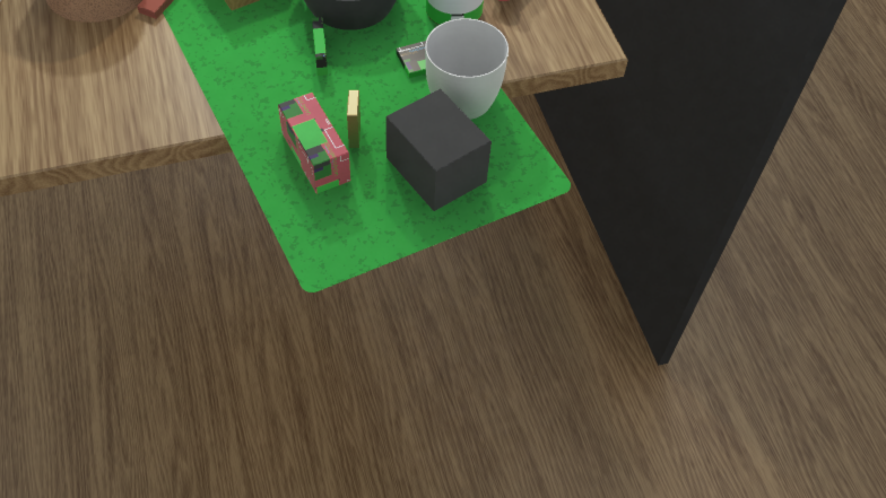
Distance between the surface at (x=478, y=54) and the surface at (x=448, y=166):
7.4 in
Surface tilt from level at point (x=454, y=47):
83°
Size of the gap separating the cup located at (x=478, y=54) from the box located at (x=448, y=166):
0.5 in
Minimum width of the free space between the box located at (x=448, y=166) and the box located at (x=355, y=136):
1.2 in
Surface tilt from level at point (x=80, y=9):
87°
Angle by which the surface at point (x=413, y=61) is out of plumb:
90°
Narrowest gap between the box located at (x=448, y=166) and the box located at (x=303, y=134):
1.8 in
